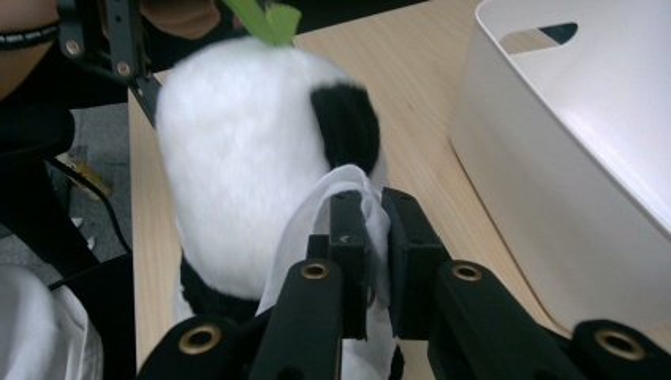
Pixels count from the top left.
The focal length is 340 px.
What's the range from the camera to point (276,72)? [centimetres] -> 14.5
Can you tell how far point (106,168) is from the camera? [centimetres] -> 130.2
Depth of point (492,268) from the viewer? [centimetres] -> 30.8
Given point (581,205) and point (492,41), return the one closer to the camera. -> point (581,205)
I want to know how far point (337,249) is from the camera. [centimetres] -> 7.6
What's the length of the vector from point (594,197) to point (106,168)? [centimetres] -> 150.5
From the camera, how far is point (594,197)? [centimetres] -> 19.8
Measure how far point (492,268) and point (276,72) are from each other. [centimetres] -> 26.2
